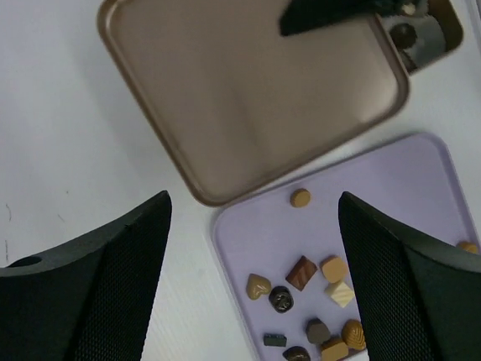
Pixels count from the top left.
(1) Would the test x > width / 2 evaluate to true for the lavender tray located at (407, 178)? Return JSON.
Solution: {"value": "yes"}
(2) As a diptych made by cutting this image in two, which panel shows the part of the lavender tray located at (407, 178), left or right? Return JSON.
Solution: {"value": "right"}
